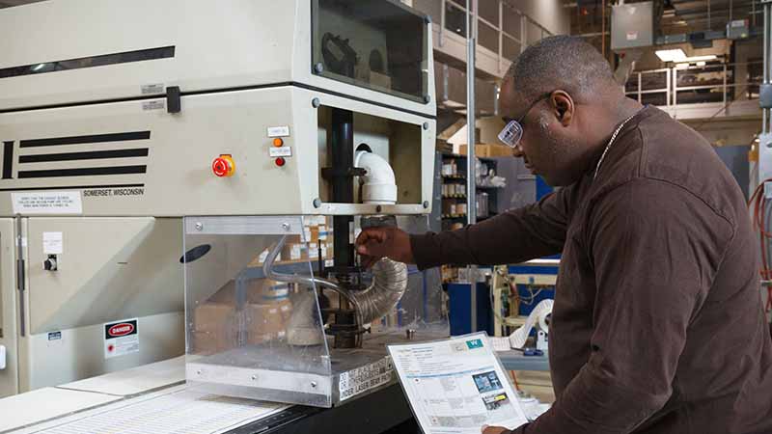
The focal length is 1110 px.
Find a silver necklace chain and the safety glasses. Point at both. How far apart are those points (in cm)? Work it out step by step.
Silver necklace chain: pixel (612, 142), depth ~ 179.1 cm
Safety glasses: pixel (517, 125), depth ~ 186.3 cm
Offset in the image plane ~ 14.7 cm
Depth offset = 186.3 - 179.1 = 7.2 cm
Straight-line distance = sqrt(offset in the image plane**2 + depth offset**2) = sqrt(14.7**2 + 7.2**2) = 16.4 cm
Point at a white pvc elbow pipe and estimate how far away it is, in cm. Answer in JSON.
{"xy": [376, 178], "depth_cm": 220.5}
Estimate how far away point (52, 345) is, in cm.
234.5
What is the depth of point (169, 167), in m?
2.111
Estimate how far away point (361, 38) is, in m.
2.230
